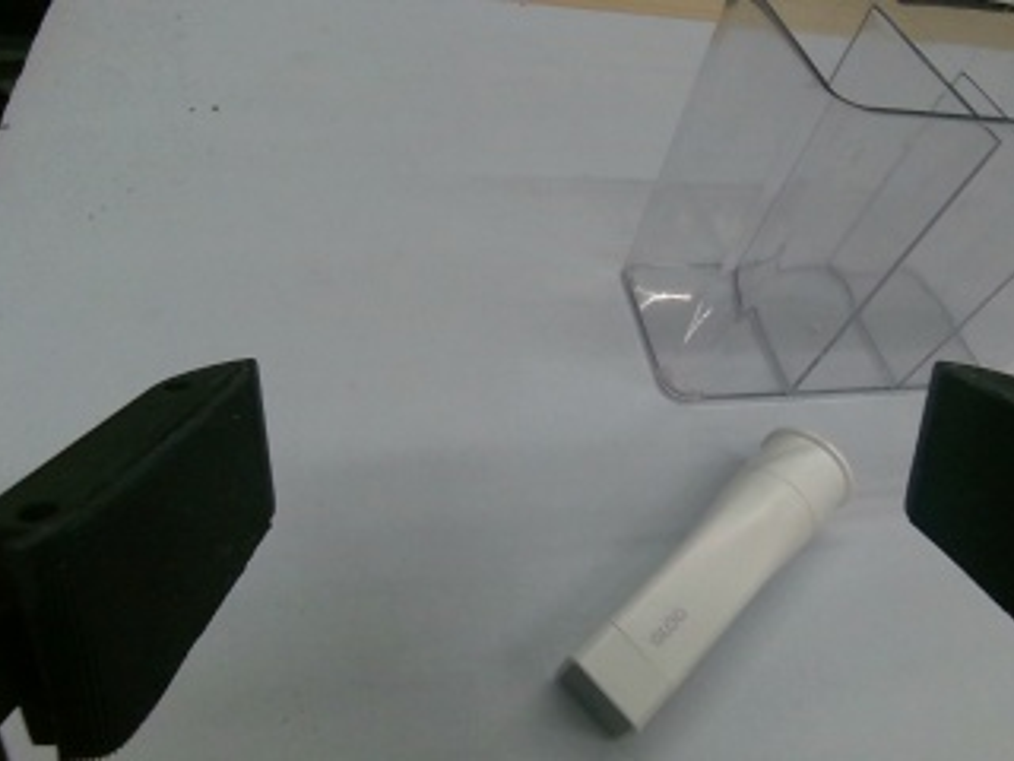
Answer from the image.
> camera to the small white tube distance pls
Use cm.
16.3
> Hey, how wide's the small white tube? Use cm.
2.0
